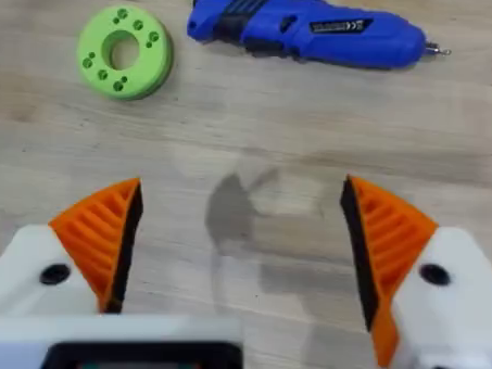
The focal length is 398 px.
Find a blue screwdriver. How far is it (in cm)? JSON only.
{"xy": [310, 31], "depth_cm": 33.0}
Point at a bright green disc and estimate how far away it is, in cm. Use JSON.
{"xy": [124, 52], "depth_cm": 39.1}
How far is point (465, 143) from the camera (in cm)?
35.3
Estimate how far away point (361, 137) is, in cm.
36.4
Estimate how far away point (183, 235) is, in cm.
38.4
